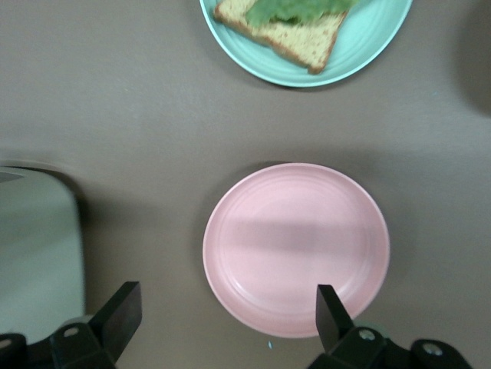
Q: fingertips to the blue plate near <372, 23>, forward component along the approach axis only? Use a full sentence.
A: Projected onto the approach axis, the distance from the fingertips to the blue plate near <372, 23> comes to 141 millimeters.
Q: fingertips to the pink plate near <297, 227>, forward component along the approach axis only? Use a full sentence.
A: Projected onto the approach axis, the distance from the fingertips to the pink plate near <297, 227> comes to 172 millimeters.
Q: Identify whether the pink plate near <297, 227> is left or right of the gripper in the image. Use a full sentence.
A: The pink plate near <297, 227> is positioned to the gripper's right.
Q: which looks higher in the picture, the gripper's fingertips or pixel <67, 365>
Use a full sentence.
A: In the picture, the gripper's fingertips appear higher than pixel <67, 365>.
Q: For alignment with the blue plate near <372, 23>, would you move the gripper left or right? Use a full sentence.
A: To bring the tool in line with the blue plate near <372, 23>, nudge it right.
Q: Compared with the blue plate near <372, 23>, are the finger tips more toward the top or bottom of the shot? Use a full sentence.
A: The finger tips are nearer the bottom of the shot than the blue plate near <372, 23>.
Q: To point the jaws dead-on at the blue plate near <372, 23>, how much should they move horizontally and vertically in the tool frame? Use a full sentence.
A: To center the blue plate near <372, 23> on the tool axis, the gripper moves 131 millimeters to the right and 210 millimeters up.
